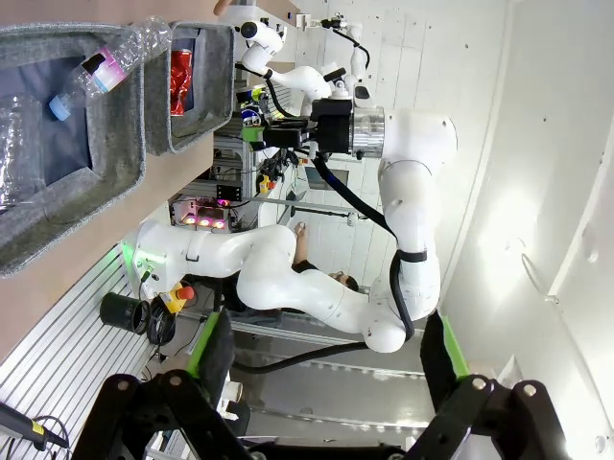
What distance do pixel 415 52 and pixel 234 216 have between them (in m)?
2.169

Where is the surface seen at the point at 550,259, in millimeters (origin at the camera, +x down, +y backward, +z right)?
(162, -1936, 1594)

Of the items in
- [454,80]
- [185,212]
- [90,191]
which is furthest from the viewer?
[454,80]

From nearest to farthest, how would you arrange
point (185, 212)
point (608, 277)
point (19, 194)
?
point (19, 194)
point (608, 277)
point (185, 212)

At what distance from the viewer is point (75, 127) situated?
373mm

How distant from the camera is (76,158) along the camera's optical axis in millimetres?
388

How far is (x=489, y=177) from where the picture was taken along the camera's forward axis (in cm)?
298.4

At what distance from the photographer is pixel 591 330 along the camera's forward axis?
142.0cm

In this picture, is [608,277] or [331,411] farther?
[331,411]

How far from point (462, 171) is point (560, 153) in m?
1.341

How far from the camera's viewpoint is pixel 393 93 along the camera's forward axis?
3.005 metres

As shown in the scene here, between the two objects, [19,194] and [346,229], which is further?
[346,229]

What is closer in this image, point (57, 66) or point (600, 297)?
point (57, 66)

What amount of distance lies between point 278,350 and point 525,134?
298.1cm

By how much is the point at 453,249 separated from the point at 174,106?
3552mm

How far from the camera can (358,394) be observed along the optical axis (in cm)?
290.6

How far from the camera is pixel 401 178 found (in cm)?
52.7

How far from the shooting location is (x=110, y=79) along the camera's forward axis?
325 mm

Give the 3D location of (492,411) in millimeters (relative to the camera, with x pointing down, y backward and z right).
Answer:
(53, -85, 55)

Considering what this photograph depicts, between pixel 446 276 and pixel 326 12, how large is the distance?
3048mm

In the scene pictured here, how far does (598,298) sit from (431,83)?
7.633 feet

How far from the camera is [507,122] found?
2.636m

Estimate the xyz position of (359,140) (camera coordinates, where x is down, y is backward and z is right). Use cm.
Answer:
(-14.7, -52.5, 7.6)
